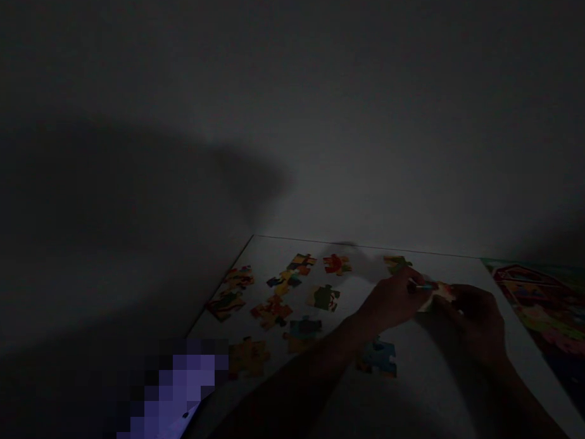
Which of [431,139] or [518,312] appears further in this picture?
[431,139]

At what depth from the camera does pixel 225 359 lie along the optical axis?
0.321 meters

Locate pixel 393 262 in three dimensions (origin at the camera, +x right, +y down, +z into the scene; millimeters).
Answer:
(238, 134, 439)

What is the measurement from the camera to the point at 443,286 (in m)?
0.289

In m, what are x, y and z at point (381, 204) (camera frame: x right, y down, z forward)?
(0.224, -0.049, 0.470)

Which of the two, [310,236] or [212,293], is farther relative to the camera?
[310,236]

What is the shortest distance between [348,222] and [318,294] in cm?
22.9

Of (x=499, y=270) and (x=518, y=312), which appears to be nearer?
(x=518, y=312)

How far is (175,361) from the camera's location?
28.4 cm

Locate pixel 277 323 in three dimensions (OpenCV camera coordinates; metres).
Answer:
(-0.025, 0.245, 0.353)

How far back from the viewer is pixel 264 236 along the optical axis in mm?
537

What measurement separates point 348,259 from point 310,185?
10.17 inches

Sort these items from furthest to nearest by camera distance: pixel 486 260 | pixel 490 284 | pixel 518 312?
pixel 486 260
pixel 490 284
pixel 518 312

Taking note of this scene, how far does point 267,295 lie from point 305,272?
0.098 m

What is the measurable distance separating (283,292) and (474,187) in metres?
0.564

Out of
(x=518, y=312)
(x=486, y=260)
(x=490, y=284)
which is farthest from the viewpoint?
(x=486, y=260)

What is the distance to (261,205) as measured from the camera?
504 millimetres

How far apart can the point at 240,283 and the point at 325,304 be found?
186 millimetres

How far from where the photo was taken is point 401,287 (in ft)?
0.898

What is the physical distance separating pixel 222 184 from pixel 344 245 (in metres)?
0.358

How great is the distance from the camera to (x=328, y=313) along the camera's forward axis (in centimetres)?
35.5

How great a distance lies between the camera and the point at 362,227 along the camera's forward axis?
0.480 metres

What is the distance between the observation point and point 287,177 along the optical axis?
0.489 meters
